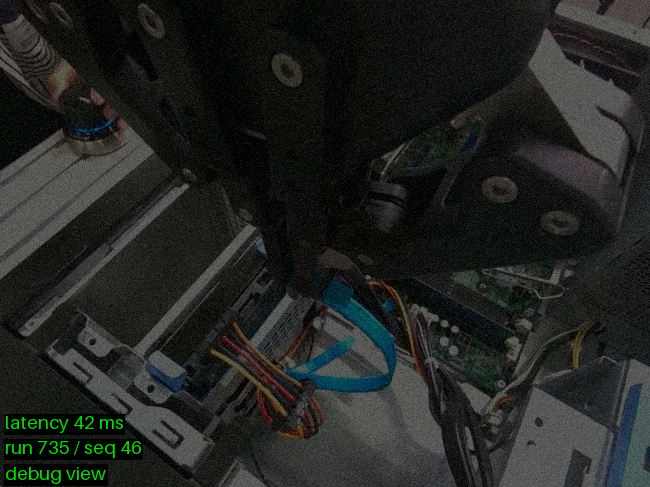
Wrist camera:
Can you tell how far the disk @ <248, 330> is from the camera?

Approximately 20.0 centimetres

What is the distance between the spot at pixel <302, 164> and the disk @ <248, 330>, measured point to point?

Approximately 13.6 centimetres

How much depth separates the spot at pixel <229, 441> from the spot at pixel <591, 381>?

Approximately 4.9 centimetres

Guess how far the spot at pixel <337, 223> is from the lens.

Approximately 11.4 centimetres

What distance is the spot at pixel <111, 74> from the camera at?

Approximately 9.1 centimetres

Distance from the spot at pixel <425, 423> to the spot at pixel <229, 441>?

Approximately 21.0 centimetres

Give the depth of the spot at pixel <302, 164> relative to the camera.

Approximately 8.2 centimetres

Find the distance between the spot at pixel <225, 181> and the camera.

Approximately 11.5 centimetres

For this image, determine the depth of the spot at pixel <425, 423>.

Approximately 31.3 centimetres

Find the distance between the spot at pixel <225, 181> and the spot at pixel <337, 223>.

Approximately 3.4 centimetres

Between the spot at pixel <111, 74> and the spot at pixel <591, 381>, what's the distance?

Approximately 23.6 centimetres

